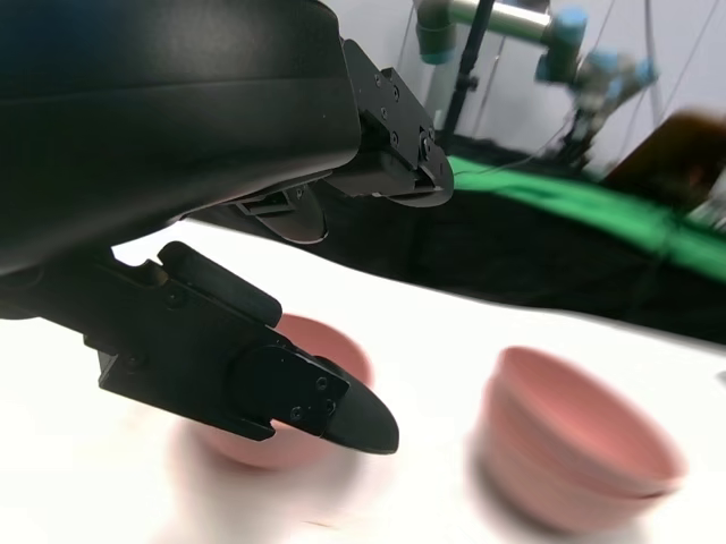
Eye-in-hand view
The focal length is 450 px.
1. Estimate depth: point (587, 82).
Maybe 138.3 centimeters.
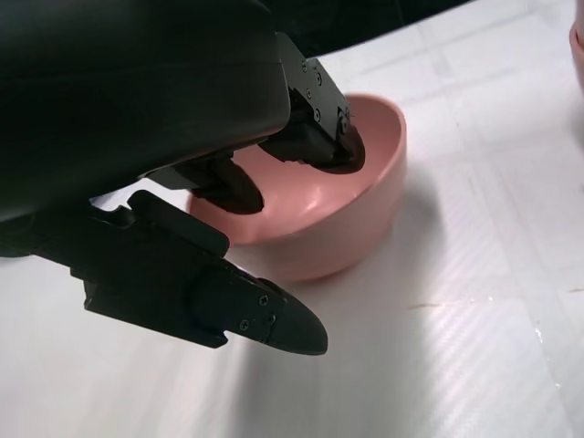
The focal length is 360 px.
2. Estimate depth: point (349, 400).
Maybe 15.4 centimeters.
